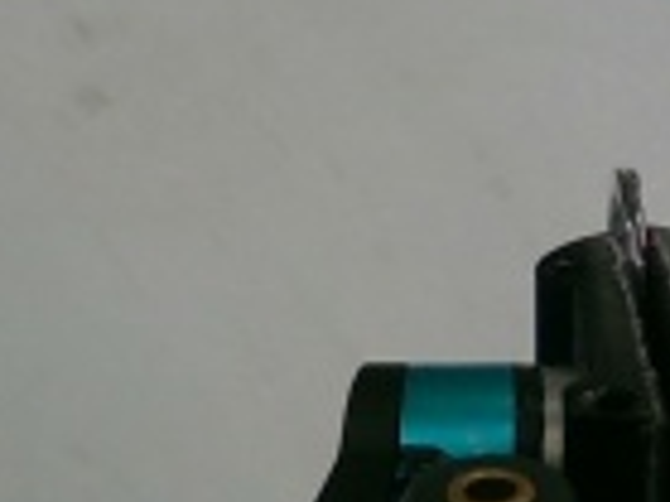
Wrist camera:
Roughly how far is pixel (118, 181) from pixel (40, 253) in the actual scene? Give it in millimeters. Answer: Close to 26 mm.
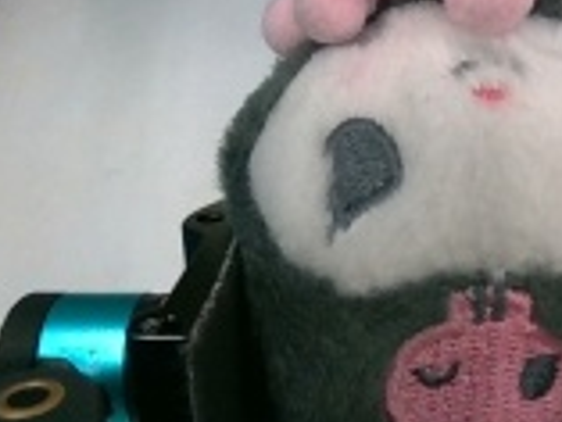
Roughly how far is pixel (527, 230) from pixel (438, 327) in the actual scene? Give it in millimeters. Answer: Close to 11 mm.
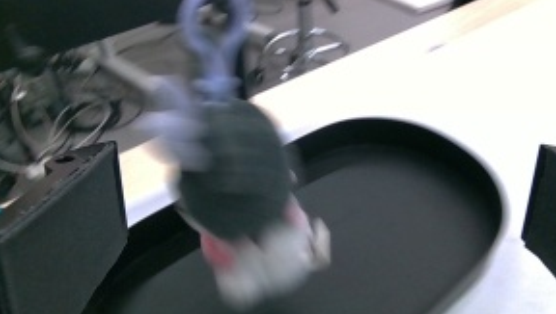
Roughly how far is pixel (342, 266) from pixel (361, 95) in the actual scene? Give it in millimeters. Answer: Close to 205 mm.
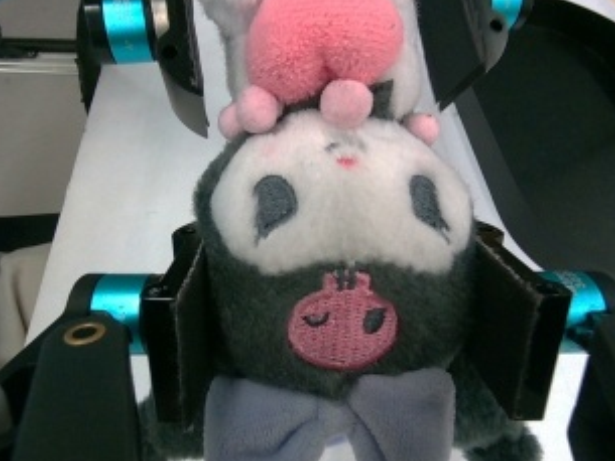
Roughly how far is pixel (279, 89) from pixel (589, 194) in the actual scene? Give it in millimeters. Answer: Close to 324 mm.
